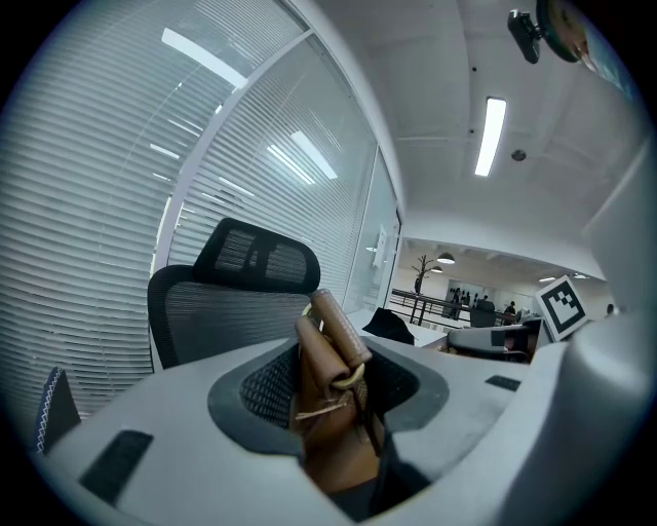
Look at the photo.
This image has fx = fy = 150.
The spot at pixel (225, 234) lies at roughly 32 centimeters from the camera.
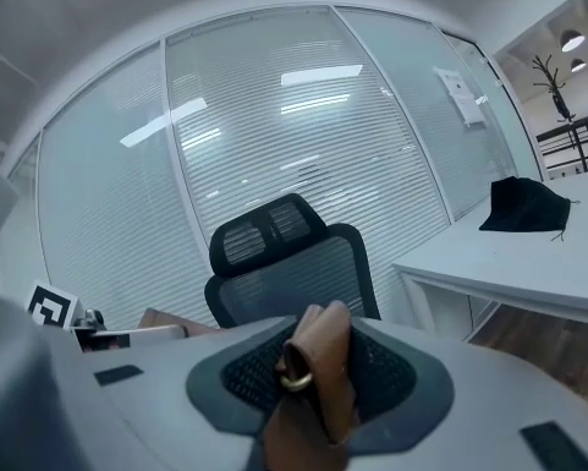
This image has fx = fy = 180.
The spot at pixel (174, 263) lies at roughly 69 centimeters from the camera.
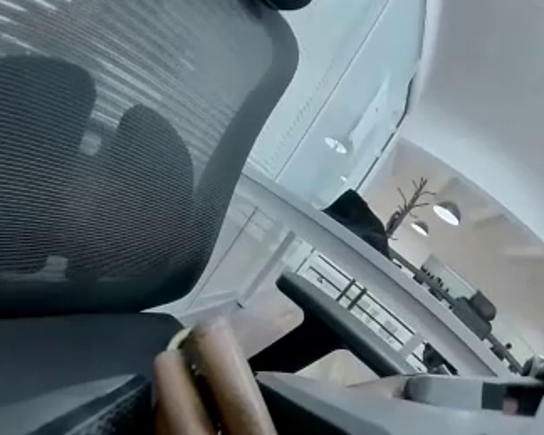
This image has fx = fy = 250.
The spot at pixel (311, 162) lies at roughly 135 centimeters from the camera.
